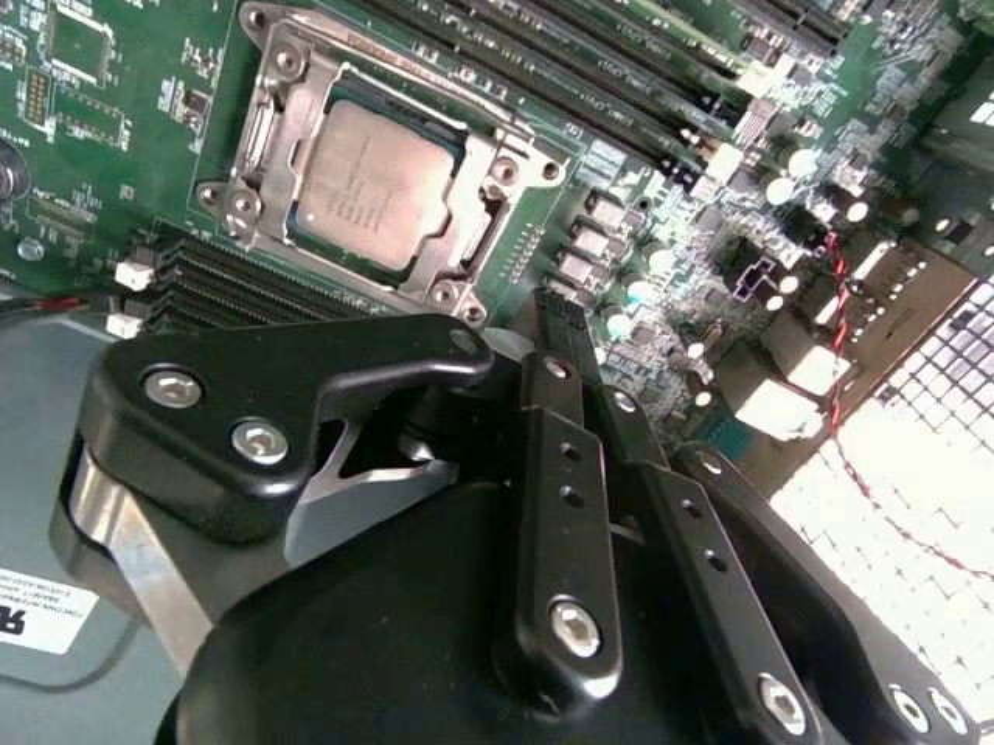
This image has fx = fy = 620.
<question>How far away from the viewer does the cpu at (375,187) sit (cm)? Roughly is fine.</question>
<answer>19 cm</answer>
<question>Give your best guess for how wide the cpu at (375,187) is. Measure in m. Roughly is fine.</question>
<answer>0.04 m</answer>
